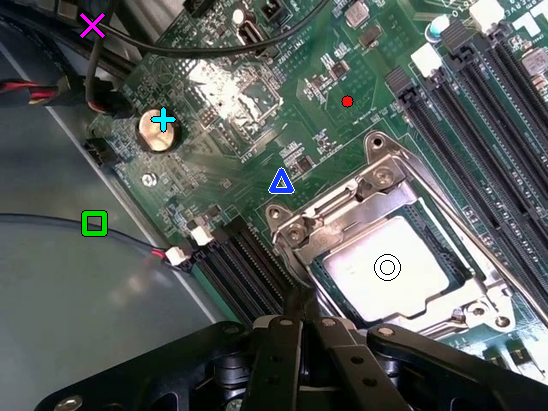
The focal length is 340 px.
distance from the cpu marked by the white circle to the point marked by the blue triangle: 6.1cm
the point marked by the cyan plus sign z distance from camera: 16.1cm
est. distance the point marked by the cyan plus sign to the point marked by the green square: 6.0cm
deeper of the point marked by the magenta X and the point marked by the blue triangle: the point marked by the blue triangle
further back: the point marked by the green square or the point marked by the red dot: the point marked by the green square
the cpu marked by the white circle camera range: 14.6cm
